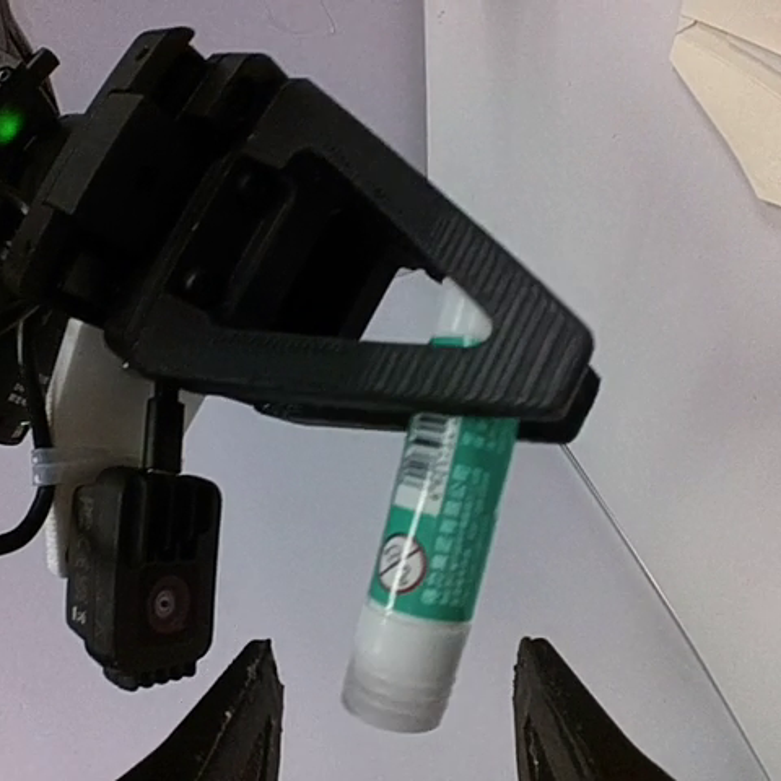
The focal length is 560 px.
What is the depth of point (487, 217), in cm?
66.7
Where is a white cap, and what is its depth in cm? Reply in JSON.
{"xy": [404, 666], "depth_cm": 8.4}
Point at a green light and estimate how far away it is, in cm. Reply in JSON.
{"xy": [5, 122], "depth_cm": 14.7}
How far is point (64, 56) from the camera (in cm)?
50.0
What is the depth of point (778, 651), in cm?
36.4
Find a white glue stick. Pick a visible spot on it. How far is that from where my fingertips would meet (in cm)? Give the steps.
Where the fingertips would meet: at (399, 668), depth ≈ 9.3 cm
White glue stick: at (414, 622), depth ≈ 8.5 cm
Forward = object depth - fingertip depth = 8.5 - 9.3 = -0.8 cm
Right of the fingertips ≈ 0.2 cm
Down from the fingertips ≈ -1.3 cm
Straight-line distance = √(forward² + right² + down²) = √((-0.8)² + 0.2² + (-1.3)²) = 1.5 cm
